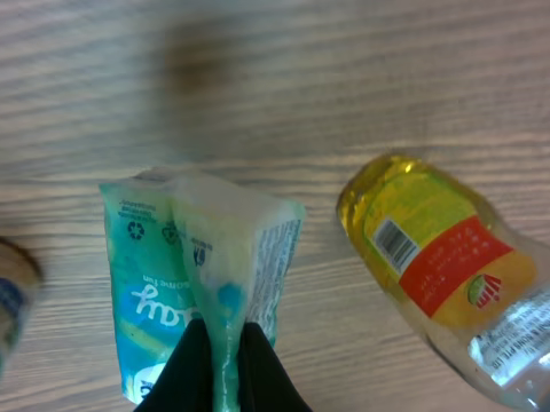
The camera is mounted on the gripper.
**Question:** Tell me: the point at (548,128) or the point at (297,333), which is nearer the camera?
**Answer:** The point at (548,128)

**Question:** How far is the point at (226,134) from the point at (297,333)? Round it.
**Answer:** Approximately 17 centimetres

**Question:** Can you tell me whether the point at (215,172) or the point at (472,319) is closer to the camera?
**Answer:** The point at (472,319)

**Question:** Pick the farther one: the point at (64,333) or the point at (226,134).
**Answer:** The point at (64,333)

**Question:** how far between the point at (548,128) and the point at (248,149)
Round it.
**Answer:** Approximately 19 centimetres

